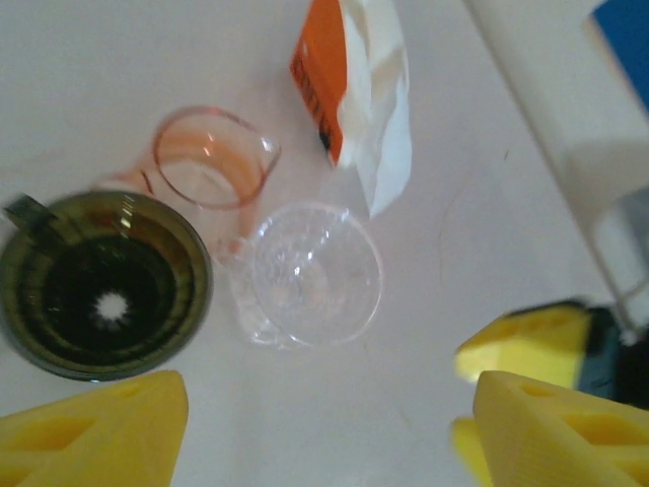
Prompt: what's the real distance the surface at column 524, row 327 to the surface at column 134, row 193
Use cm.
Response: distance from the surface at column 524, row 327 to the surface at column 134, row 193 is roughly 22.8 cm

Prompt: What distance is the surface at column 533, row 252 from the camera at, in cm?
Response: The distance from the camera to the surface at column 533, row 252 is 53.7 cm.

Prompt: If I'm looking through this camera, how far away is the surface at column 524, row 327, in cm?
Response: The camera is separated from the surface at column 524, row 327 by 20.1 cm.

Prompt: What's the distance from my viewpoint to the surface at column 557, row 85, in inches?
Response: In camera coordinates, the surface at column 557, row 85 has a depth of 24.8 in.

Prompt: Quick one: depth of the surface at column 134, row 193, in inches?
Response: From where the picture was taken, the surface at column 134, row 193 is about 9.2 in away.

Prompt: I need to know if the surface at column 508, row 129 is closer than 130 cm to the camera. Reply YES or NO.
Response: YES

